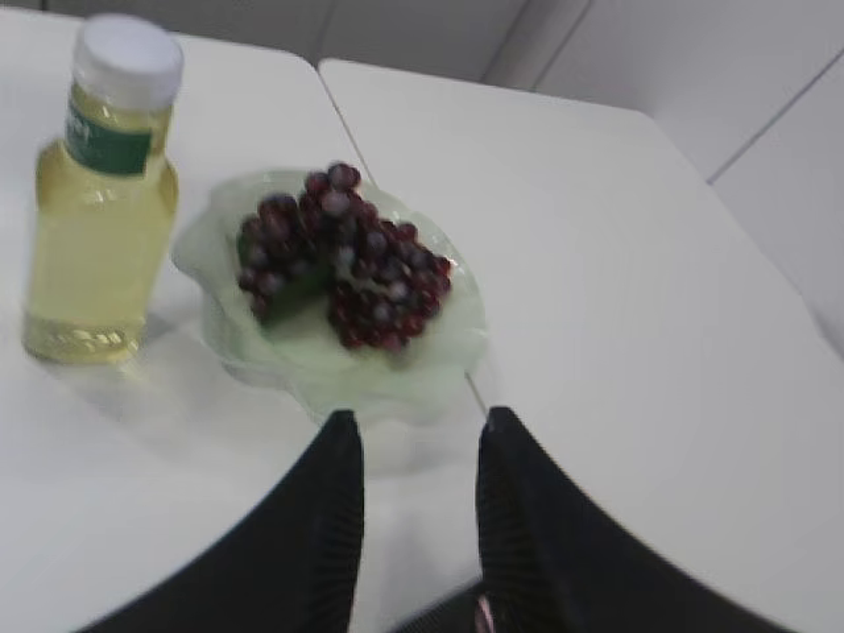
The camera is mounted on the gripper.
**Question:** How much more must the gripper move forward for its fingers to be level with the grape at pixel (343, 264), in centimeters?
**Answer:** 31.5

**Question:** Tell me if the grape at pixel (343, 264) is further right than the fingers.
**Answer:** no

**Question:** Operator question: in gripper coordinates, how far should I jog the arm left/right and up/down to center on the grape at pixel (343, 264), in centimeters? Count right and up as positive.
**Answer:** [-4.7, -9.3]

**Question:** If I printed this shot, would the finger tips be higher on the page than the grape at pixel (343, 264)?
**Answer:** no

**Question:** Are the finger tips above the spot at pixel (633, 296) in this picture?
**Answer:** no

